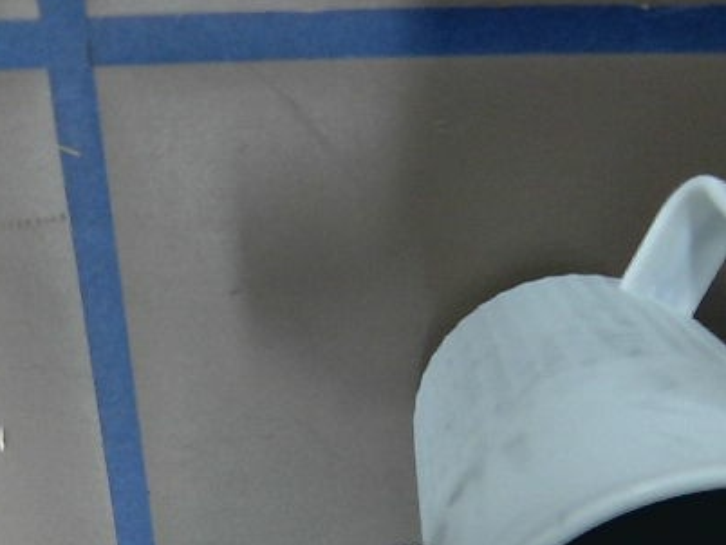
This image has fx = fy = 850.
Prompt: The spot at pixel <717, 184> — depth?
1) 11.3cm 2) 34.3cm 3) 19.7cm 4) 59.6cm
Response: 3)

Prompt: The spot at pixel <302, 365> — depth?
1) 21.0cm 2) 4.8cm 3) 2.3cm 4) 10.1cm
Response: 1)

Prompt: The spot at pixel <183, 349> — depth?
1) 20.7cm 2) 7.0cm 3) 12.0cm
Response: 1)

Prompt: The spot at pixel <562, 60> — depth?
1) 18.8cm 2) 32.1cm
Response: 1)

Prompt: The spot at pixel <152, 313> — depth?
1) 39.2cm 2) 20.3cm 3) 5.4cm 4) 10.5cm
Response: 2)

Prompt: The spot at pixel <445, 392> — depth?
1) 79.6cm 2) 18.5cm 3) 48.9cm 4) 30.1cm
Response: 2)

